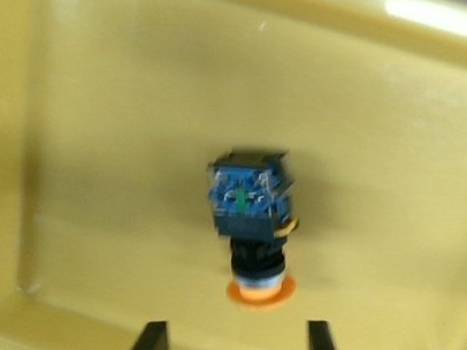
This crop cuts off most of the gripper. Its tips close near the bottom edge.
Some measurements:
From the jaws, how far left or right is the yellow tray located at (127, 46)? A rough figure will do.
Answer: 60 millimeters left or so.
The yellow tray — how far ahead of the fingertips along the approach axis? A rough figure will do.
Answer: The yellow tray is 81 millimeters ahead.
